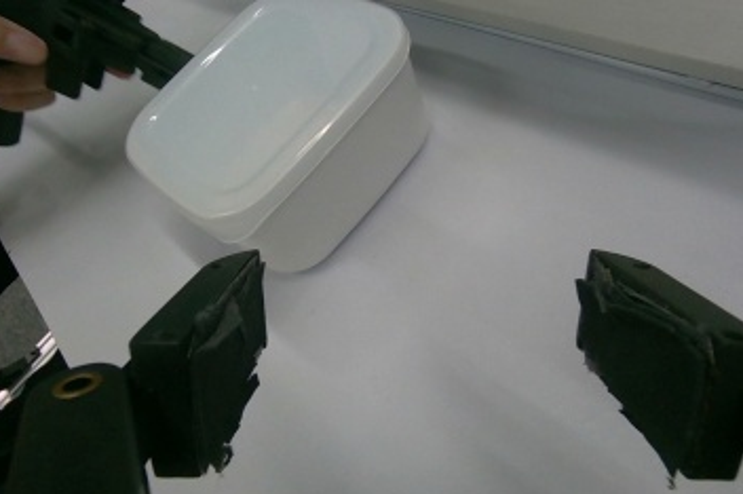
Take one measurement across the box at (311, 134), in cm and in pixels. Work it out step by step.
Real size ≈ 11.7 cm
Endpoints: (212, 41), (380, 198)
Apparent size = sqrt((380 - 212)^2 + (198 - 41)^2) = 230 px
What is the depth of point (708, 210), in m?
0.18
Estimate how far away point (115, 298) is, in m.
0.27
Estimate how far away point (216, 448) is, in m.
0.07
